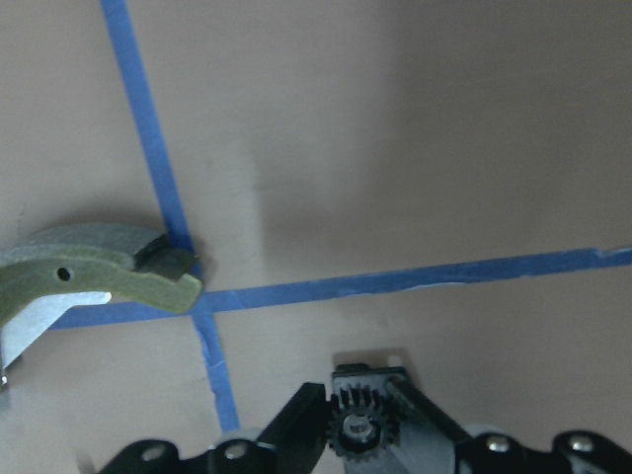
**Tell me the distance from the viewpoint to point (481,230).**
19.5 centimetres

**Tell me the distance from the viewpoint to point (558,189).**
18.8 centimetres

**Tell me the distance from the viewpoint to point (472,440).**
11.1 centimetres

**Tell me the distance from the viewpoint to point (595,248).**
19.4 centimetres

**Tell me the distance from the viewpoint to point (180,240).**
20.3 centimetres

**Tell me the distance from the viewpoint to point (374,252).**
20.0 centimetres

